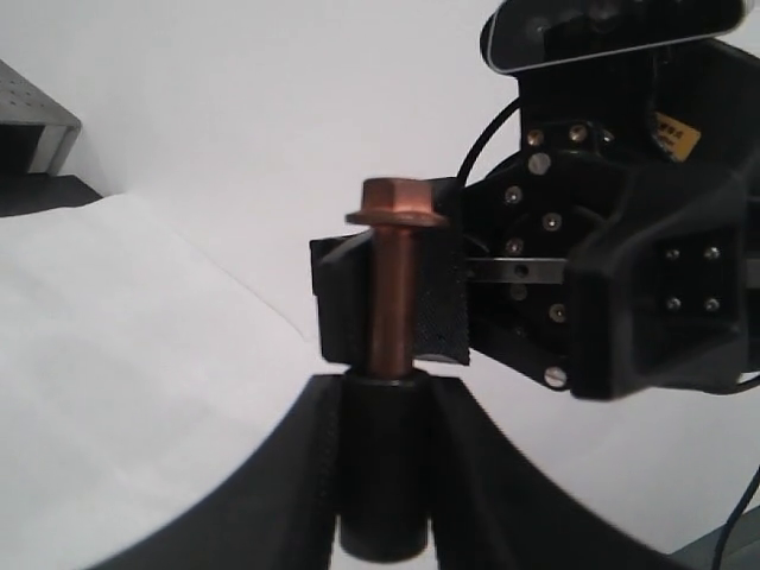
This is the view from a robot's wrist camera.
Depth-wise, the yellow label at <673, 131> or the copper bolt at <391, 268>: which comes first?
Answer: copper bolt
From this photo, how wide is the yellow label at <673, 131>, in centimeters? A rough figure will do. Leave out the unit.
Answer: 1
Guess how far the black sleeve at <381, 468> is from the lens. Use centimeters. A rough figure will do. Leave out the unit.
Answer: 10
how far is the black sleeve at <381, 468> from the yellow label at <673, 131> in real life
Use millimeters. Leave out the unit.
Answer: 119
